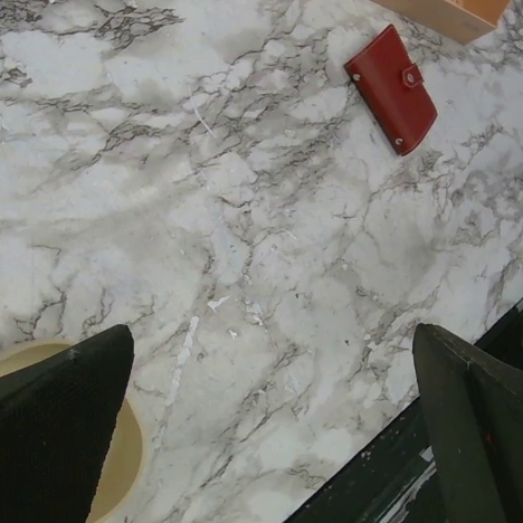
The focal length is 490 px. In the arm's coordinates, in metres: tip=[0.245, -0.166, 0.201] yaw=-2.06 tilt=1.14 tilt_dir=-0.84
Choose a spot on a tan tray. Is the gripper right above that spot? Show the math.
Tan tray: at (122, 468)
Spot straight below the gripper: (98, 339)
Error right in the picture ≈ 0.009 m
Error up in the picture ≈ -0.072 m
Picture right, in the arm's axes = (cos(yaw), sin(yaw)) = (cos(-2.06), sin(-2.06)) = (-0.470, -0.883)
Picture up, in the arm's axes = (-sin(yaw), cos(yaw)) = (0.883, -0.470)
Move = error right × picture right + error up × picture up = 0.009 × (-0.470, -0.883) + (-0.072) × (0.883, -0.470) = (-0.068, 0.026) m
Goal = tip + move = (0.245, -0.166) + (-0.068, 0.026) = (0.177, -0.140) m
Distance to move = √((-0.068)² + 0.026²) = 0.073 m
Lined up (within 0.02 m)? 0.073 ≥ 0.02, so no
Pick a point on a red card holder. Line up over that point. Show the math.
Red card holder: at (381, 69)
Spot straight below the gripper: (98, 339)
Error right in the picture ≈ 0.235 m
Error up in the picture ≈ 0.254 m
Picture right, in the arm's axes = (cos(yaw), sin(yaw)) = (cos(-2.06), sin(-2.06)) = (-0.470, -0.883)
Picture up, in the arm's axes = (-sin(yaw), cos(yaw)) = (0.883, -0.470)
Move = error right × picture right + error up × picture up = 0.235 × (-0.470, -0.883) + 0.254 × (0.883, -0.470) = (0.114, -0.327) m
Goal = tip + move = (0.245, -0.166) + (0.114, -0.327) = (0.359, -0.493) m
Distance to move = √(0.114² + (-0.327)²) = 0.346 m
Lined up before the move (within 0.02 m)? 0.346 ≥ 0.02, so no
